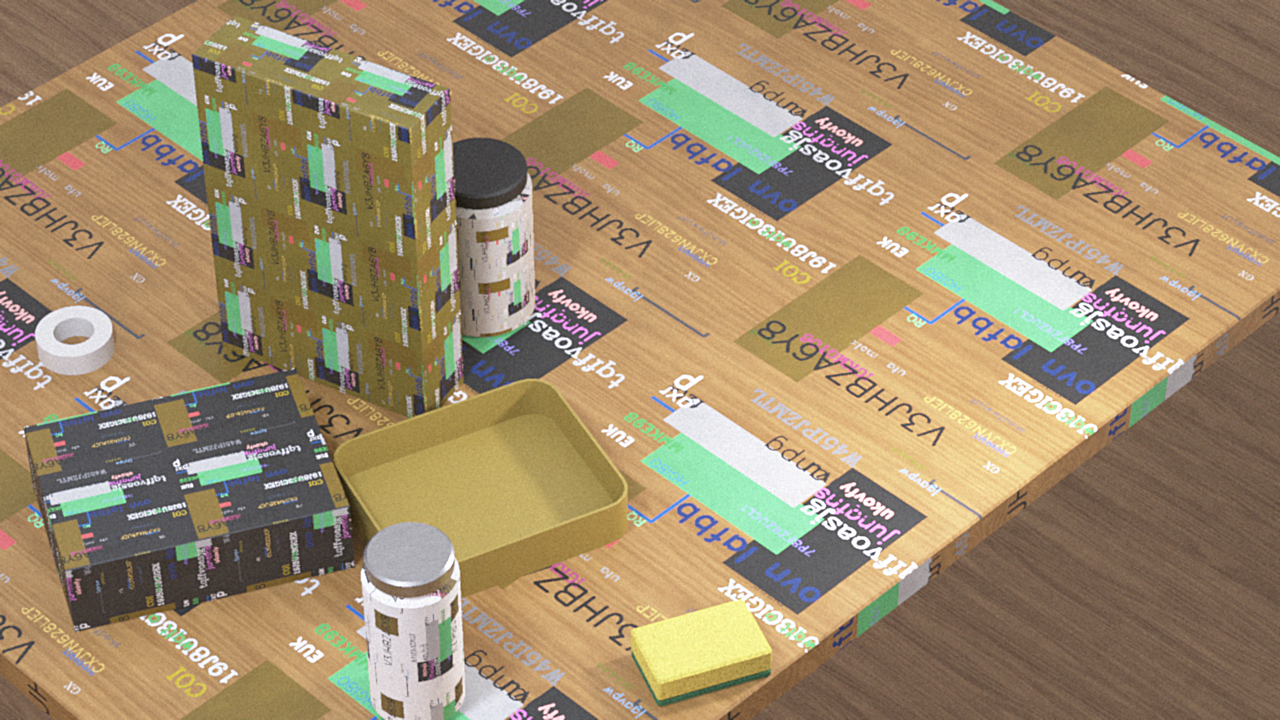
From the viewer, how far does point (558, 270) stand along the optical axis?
9.082 ft

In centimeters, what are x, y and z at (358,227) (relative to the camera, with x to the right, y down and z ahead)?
(-20.6, -9.7, 253.3)

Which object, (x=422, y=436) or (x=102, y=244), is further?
(x=102, y=244)

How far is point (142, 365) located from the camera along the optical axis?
8.804 ft

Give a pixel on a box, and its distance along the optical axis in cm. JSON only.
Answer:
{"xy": [331, 215], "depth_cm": 254.0}

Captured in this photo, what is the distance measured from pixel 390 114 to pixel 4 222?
49.7cm

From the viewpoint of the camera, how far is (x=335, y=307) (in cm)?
260.2

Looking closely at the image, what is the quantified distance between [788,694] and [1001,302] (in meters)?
1.054

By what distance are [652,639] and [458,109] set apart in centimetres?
66.2

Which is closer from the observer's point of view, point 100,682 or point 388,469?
point 100,682

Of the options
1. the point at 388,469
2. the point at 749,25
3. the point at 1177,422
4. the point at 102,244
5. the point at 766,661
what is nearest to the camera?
the point at 766,661

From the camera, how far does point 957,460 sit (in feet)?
8.544

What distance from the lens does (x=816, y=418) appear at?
263.9 centimetres

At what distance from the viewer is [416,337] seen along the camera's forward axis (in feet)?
8.452

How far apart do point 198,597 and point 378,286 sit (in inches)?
10.55

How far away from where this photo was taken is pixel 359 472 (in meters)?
2.590

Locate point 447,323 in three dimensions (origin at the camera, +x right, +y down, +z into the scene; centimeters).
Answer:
(-14.5, -2.8, 260.7)

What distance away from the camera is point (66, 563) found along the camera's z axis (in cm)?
243.4
